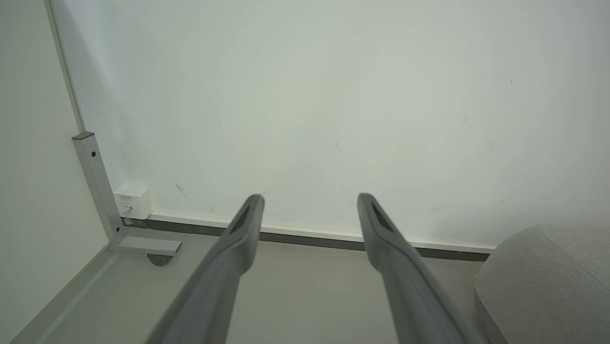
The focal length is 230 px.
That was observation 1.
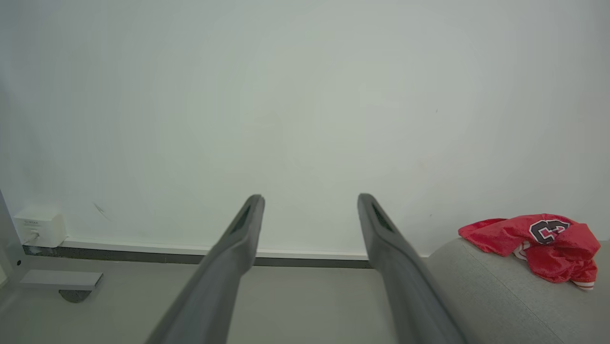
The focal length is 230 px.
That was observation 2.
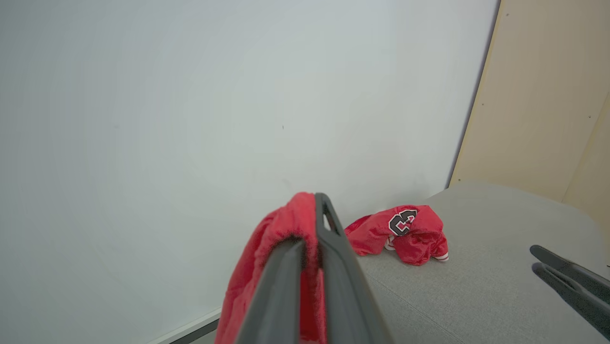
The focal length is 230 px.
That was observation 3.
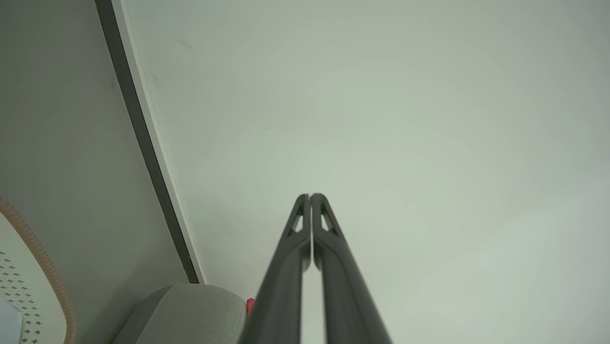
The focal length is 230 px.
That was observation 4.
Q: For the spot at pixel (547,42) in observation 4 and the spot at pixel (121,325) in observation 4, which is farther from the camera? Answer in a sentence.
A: I'd go with the spot at pixel (121,325) in observation 4.
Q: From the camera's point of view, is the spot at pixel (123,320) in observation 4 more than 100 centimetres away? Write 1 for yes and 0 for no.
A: 0
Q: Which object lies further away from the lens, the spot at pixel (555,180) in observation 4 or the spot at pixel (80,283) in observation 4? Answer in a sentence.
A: The spot at pixel (555,180) in observation 4 is the farther one.
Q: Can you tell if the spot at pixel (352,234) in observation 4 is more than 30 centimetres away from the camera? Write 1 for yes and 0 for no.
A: 1
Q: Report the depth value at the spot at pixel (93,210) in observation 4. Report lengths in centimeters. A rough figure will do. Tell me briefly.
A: Roughly 53 centimetres.
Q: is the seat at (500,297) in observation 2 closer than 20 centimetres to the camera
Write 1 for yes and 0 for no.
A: 0
